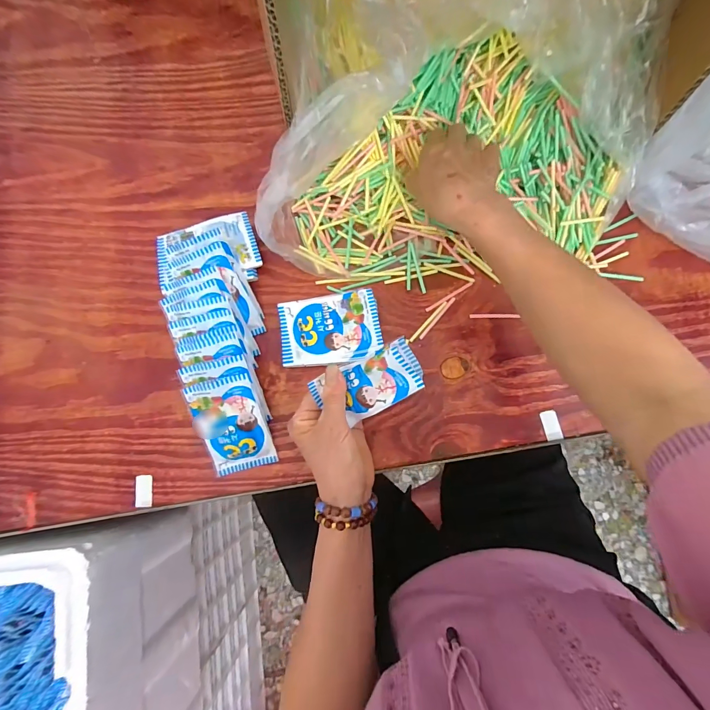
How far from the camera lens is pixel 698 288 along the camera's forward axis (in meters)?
0.41

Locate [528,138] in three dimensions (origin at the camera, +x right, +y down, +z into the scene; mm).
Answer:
(197, -246, 412)

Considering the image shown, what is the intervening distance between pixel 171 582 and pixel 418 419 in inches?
15.93

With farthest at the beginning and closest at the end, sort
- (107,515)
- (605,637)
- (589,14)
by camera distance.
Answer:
(107,515)
(589,14)
(605,637)

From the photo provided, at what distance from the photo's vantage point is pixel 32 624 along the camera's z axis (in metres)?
0.46

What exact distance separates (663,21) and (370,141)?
0.908 ft

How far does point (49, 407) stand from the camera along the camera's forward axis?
15.78 inches

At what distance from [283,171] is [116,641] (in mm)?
500

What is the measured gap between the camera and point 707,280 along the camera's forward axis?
1.357ft

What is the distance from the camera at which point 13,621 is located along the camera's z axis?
0.45 metres

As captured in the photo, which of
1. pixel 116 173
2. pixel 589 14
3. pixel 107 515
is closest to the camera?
pixel 589 14

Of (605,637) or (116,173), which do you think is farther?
(116,173)

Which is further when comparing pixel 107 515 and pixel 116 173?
pixel 116 173

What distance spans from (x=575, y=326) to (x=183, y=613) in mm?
605

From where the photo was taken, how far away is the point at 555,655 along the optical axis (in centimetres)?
22.2

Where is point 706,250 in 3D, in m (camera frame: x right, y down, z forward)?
(0.372, -0.111, 0.385)

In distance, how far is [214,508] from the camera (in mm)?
765

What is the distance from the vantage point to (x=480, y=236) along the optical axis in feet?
1.04

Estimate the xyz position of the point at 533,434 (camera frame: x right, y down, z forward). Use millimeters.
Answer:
(190, 84, 386)

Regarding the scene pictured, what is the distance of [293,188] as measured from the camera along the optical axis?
349 mm

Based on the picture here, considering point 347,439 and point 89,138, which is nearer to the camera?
point 347,439

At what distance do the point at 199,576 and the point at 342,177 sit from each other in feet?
2.34

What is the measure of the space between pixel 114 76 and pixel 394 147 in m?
0.38
